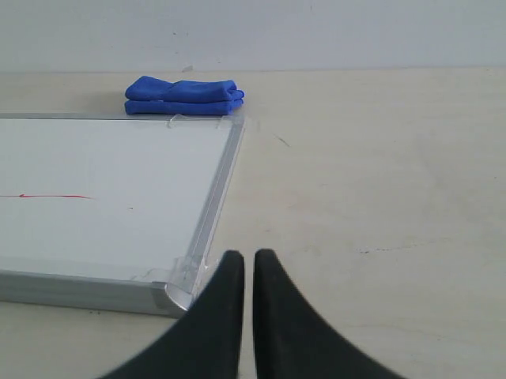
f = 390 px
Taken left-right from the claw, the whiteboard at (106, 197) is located 15.3 centimeters to the left.
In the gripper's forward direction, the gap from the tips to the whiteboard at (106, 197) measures 28.5 centimeters.
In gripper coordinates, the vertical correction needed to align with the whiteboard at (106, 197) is 9.9 centimeters down.
